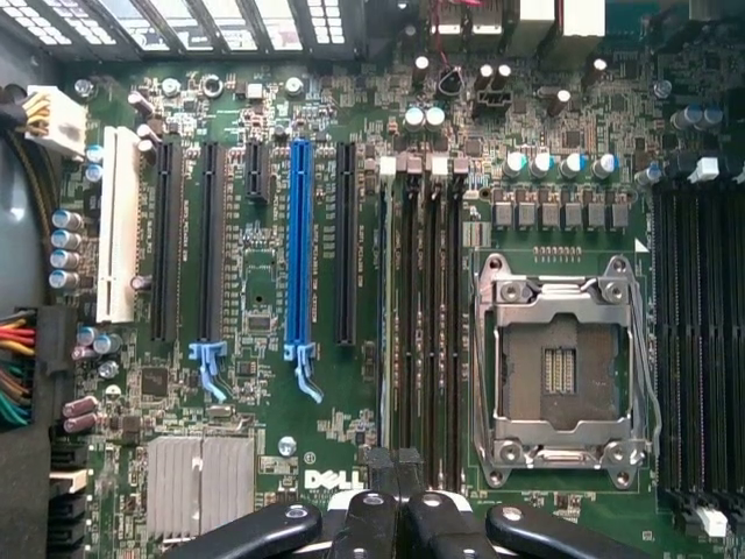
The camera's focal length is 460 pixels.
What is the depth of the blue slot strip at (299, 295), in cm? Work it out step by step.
True span ~ 11.1 cm
Endpoints: (293, 140), (304, 392)
Apparent span = sqrt((304 - 293)**2 + (392 - 140)**2) = 252 px
Distance = focal length * true span / apparent span = 460 * 11.1 / 252 = 20.3 cm
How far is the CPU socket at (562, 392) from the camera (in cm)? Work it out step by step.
True span ~ 8.4 cm
Endpoints: (561, 468), (564, 276)
Apparent span = sqrt((564 - 561)**2 + (468 - 276)**2) = 192 px
Distance = focal length * true span / apparent span = 460 * 8.4 / 192 = 20.1 cm
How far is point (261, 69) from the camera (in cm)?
21.7
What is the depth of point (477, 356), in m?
0.201
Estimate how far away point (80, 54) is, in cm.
21.2
